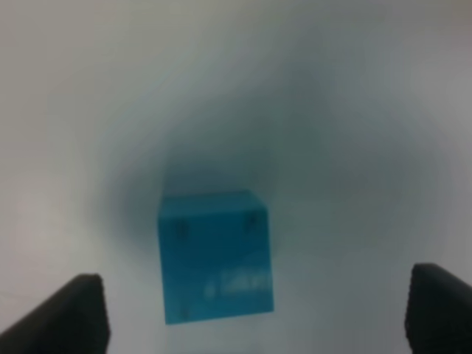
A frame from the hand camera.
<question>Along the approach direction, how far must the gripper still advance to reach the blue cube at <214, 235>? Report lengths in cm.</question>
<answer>Around 3.9 cm to go.</answer>
